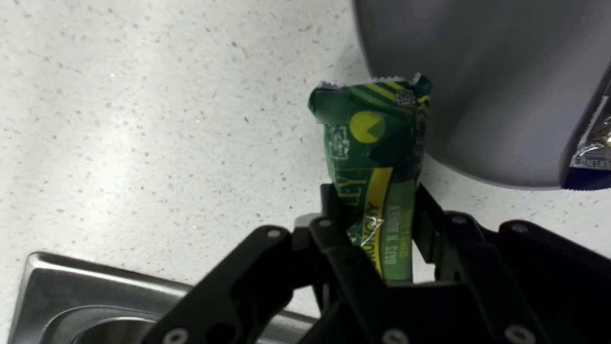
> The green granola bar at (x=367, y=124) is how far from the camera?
13.4 centimeters
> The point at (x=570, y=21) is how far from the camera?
18.1 centimeters
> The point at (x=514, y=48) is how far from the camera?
18.5 centimeters
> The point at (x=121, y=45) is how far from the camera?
17.1 centimeters
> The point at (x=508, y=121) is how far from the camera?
20.4 centimeters
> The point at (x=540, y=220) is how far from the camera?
24.6 centimeters
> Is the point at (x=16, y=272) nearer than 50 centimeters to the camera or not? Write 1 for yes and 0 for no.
1
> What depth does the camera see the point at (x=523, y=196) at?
23.5 centimeters
